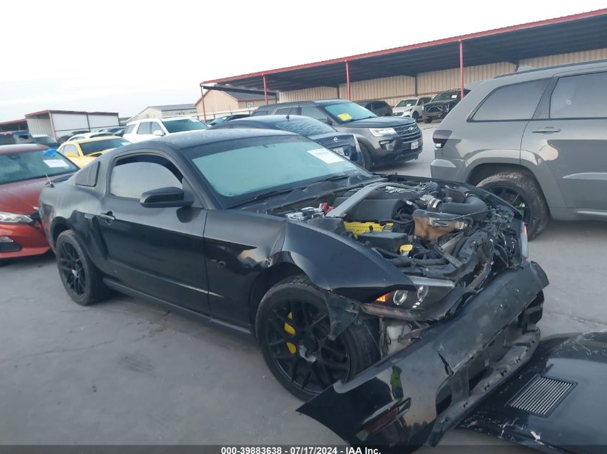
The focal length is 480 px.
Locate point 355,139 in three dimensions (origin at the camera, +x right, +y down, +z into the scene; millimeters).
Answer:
(949, -1603, 8735)

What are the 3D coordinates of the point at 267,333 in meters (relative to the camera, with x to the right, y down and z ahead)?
(-0.22, 0.65, 2.88)

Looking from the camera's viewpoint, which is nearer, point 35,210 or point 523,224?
point 523,224

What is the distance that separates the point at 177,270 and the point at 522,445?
241 centimetres

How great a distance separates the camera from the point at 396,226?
3.09 metres

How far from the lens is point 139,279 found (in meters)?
3.85

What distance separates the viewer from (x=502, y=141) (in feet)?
16.9

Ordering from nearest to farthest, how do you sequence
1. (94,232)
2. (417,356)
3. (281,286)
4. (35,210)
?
(417,356), (281,286), (94,232), (35,210)

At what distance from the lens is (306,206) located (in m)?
3.39

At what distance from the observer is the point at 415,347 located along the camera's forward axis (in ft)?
7.25

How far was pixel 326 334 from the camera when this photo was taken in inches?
104

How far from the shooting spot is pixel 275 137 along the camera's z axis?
4.19 m

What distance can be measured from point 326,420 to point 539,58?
1208 inches

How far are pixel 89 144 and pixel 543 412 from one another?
12104 mm

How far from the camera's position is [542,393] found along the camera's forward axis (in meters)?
2.42

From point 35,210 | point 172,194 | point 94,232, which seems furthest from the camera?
point 35,210

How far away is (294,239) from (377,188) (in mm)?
1099

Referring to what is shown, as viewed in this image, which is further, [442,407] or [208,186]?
[208,186]

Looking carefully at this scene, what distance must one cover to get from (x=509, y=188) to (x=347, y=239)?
130 inches

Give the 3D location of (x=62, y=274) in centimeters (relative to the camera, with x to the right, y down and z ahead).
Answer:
(-247, 49, 487)

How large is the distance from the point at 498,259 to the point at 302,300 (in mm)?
1282

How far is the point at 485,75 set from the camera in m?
29.3
